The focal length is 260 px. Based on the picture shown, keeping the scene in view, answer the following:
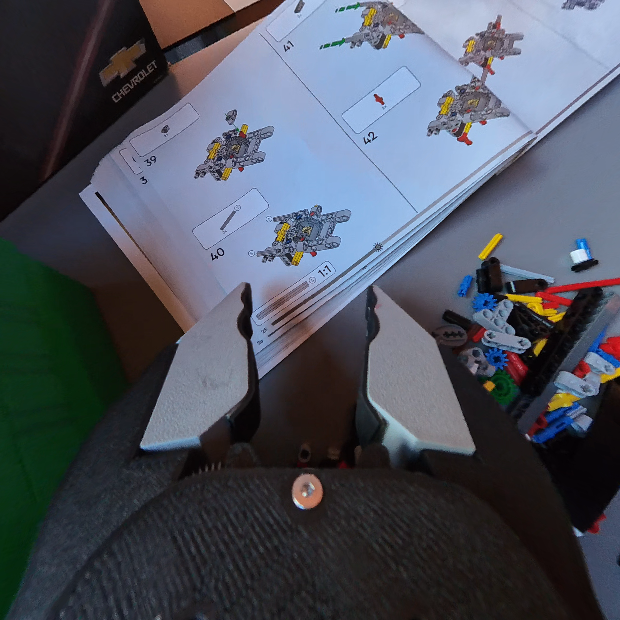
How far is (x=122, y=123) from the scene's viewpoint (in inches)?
8.10

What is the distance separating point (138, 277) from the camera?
0.583ft

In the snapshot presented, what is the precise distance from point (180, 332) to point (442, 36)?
0.321 metres

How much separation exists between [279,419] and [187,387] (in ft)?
0.316

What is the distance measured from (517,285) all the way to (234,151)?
21.9cm

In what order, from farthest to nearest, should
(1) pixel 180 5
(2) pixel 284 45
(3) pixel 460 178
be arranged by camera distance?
(1) pixel 180 5 > (2) pixel 284 45 > (3) pixel 460 178

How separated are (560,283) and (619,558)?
0.159 metres

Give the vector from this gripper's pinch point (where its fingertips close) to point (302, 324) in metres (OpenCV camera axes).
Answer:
(-0.005, 0.025, 0.019)

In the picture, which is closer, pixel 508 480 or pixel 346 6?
pixel 508 480

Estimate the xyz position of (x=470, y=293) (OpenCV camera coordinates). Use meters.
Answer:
(0.109, -0.012, 0.178)

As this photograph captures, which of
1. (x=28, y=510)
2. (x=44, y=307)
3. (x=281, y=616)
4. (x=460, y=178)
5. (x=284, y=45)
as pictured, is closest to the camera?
(x=281, y=616)

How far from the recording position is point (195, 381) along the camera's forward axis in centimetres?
7.7

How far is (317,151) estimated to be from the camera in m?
0.184

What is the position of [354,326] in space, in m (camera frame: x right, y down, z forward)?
(0.029, 0.011, 0.172)

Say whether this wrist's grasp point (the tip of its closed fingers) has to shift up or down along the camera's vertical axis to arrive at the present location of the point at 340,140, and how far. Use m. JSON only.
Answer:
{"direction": "up", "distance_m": 0.104}

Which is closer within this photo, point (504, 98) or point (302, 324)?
point (302, 324)

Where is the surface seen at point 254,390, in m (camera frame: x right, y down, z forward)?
(-0.016, 0.023, 0.075)

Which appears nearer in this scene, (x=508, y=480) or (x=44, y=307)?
(x=508, y=480)

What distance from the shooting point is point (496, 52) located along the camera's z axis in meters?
0.217

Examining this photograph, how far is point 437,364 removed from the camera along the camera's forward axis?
8.3 centimetres

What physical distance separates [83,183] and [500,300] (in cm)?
30.8

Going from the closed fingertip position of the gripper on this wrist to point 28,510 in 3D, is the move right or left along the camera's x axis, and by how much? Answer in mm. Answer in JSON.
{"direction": "left", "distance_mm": 82}

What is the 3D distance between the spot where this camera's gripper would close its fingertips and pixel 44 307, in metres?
0.131

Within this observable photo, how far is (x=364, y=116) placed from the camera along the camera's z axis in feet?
0.595

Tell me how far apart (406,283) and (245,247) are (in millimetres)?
114

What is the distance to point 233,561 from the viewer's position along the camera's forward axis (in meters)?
0.042

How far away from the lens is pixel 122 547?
4.3 centimetres
